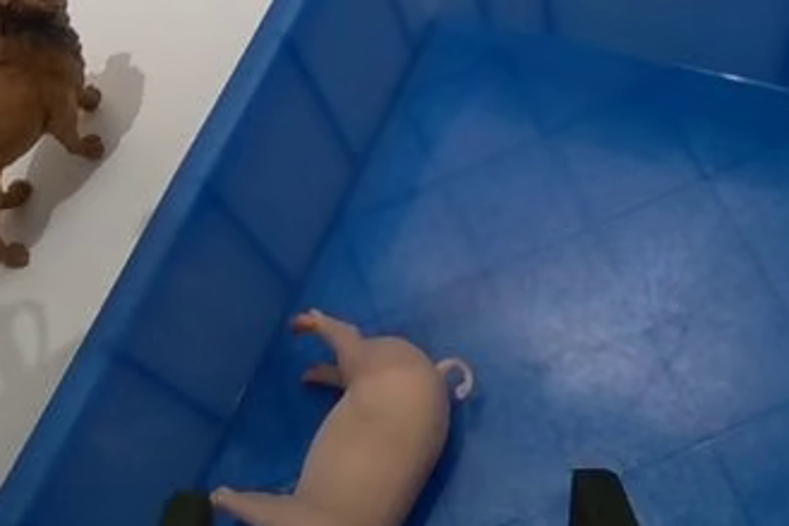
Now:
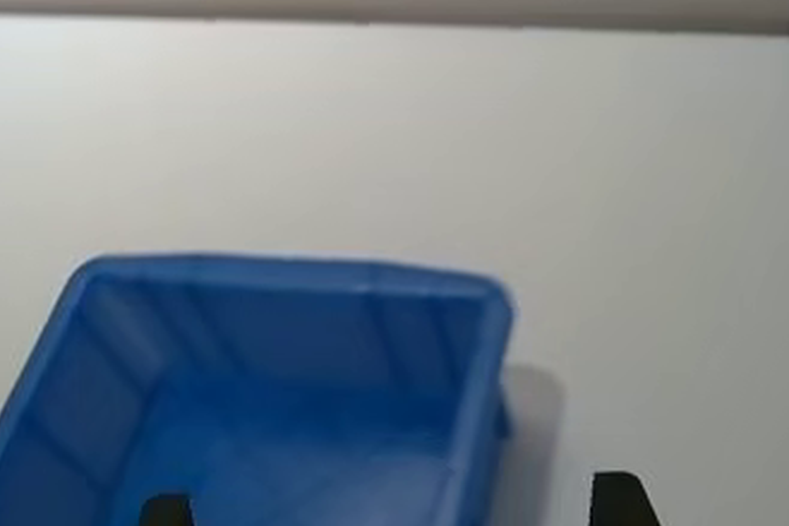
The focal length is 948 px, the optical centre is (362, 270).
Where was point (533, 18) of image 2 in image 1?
out of view
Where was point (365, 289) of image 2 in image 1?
out of view
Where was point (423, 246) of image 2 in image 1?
out of view
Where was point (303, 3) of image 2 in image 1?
out of view
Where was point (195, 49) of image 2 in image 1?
out of view
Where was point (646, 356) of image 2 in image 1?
out of view
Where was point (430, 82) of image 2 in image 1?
out of view
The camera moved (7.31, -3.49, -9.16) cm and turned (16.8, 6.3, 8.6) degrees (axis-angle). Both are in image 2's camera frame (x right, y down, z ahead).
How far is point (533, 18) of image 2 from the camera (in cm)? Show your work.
Same point in image 1: out of view, so can't triangulate
Estimated depth ≈ 52.2 cm
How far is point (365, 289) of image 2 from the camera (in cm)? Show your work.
Same point in image 1: out of view, so can't triangulate
Estimated depth ≈ 34.0 cm
